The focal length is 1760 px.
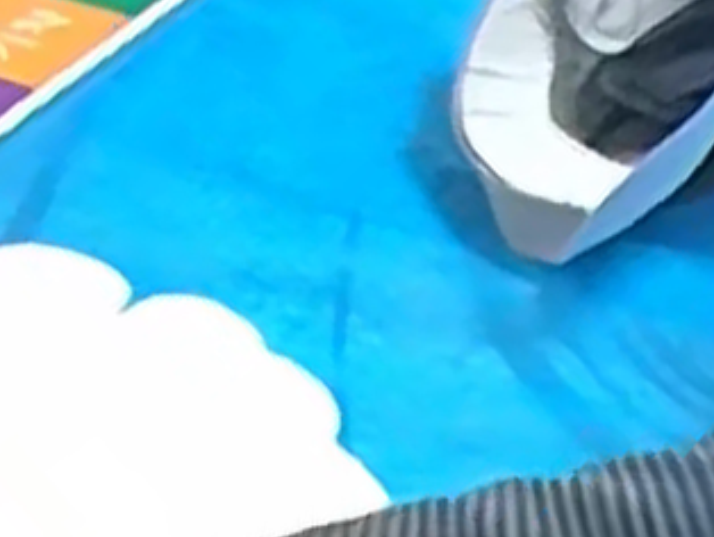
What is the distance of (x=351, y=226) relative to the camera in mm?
743

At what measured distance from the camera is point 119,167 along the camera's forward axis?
80.3 cm

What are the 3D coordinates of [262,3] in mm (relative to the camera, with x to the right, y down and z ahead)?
(-48, -134, 895)

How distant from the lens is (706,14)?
0.809m

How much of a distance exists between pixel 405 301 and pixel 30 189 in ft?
0.637

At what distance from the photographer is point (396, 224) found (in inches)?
29.24

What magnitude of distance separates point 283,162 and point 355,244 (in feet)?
0.287

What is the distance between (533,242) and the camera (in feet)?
2.337

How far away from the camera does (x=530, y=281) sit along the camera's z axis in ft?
2.330

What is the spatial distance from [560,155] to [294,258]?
0.410ft

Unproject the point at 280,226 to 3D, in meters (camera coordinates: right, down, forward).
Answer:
(-0.032, -0.018, 0.754)

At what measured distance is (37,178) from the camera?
79.7 cm

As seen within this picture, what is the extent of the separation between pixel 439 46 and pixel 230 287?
0.210m

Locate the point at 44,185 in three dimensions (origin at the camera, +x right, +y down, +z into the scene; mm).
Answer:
(-138, -37, 793)

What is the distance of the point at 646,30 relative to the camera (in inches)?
31.56

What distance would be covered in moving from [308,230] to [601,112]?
138mm

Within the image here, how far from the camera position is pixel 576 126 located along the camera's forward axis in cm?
76.4

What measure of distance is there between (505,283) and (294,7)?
0.789 ft
